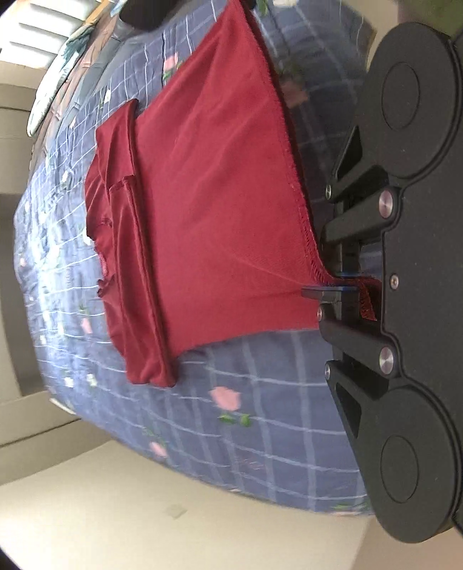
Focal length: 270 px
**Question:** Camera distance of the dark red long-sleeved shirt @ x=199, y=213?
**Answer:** approximately 11.7 inches

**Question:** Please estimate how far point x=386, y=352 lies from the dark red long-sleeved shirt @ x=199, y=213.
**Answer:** approximately 10.7 inches

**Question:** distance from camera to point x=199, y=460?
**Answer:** approximately 15.7 inches

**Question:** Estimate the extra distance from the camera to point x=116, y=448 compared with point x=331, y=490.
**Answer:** approximately 46.6 inches

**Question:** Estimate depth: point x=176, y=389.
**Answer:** approximately 16.0 inches

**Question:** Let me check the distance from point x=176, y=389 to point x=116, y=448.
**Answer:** approximately 65.6 inches

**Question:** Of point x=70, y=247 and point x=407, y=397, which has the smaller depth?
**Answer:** point x=407, y=397

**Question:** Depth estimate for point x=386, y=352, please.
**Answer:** approximately 2.3 inches

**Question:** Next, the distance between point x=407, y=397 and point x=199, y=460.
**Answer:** approximately 18.7 inches

